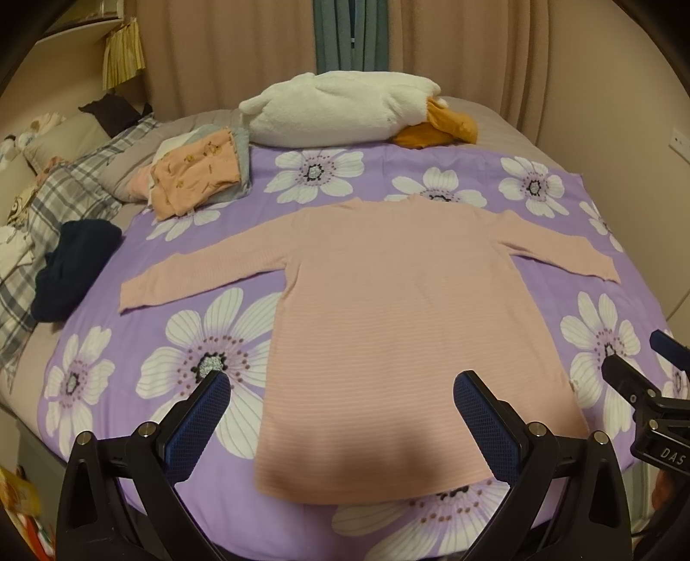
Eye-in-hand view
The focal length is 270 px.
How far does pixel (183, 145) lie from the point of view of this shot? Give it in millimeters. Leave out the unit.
517

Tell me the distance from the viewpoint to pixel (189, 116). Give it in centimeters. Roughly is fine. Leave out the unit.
95

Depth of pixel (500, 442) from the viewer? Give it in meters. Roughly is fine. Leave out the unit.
0.07

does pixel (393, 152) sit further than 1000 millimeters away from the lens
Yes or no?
no

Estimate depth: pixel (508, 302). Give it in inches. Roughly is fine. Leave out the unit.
13

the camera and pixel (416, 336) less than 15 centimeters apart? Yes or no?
no

